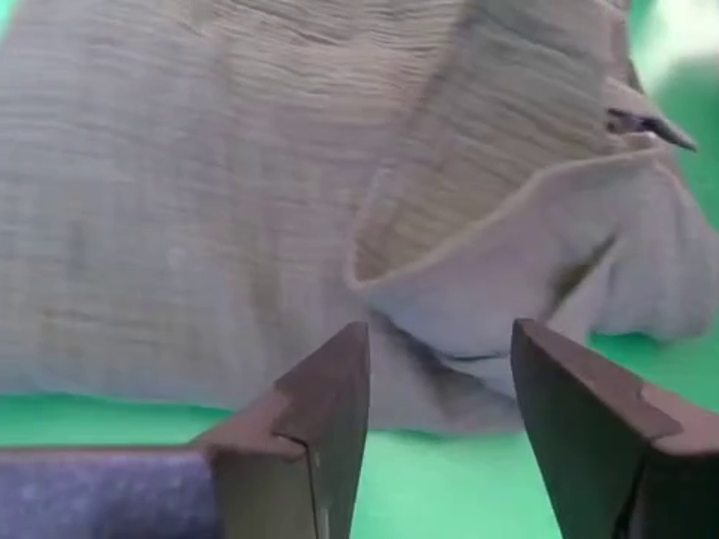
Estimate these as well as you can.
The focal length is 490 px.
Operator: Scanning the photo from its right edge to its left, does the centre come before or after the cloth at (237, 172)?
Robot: Before
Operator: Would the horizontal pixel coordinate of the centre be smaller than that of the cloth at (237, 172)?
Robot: No
